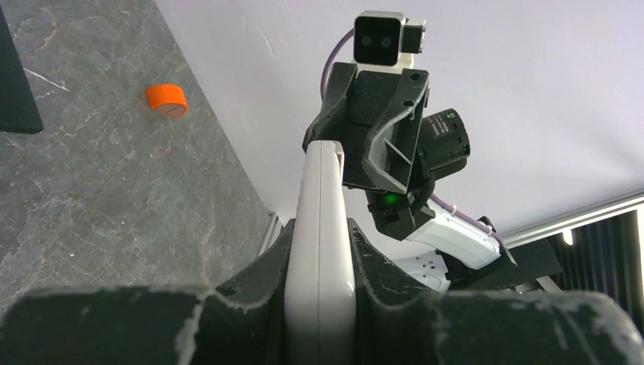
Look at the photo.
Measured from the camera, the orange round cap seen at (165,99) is 19.7 in away.
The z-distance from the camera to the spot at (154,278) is 15.0 in.
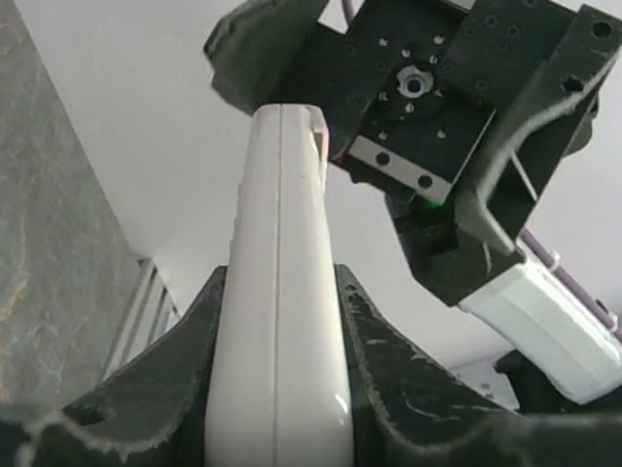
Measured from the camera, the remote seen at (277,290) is 3.8 in away.
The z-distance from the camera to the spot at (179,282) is 32.6 in.
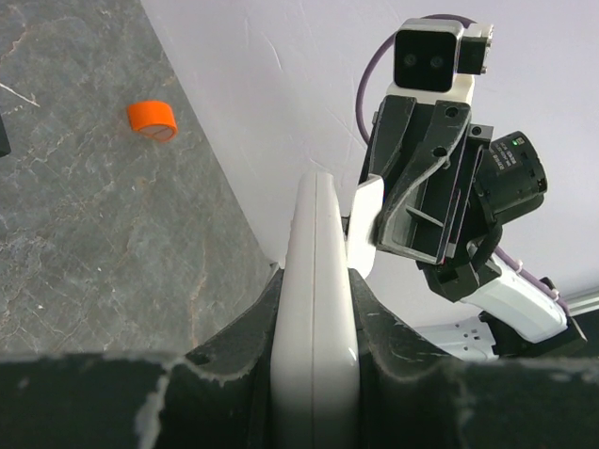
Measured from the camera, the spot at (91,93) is 18.1 in away.
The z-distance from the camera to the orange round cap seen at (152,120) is 20.3 in.
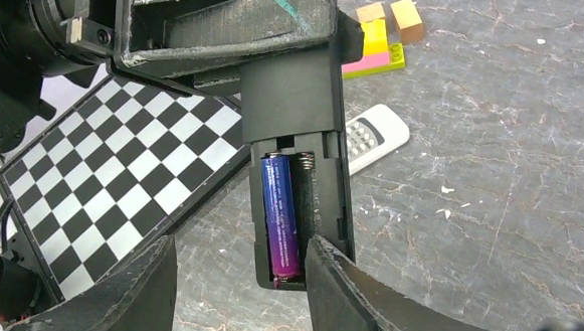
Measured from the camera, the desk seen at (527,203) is 15.5 in away.
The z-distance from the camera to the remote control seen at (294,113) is 6.0 in.
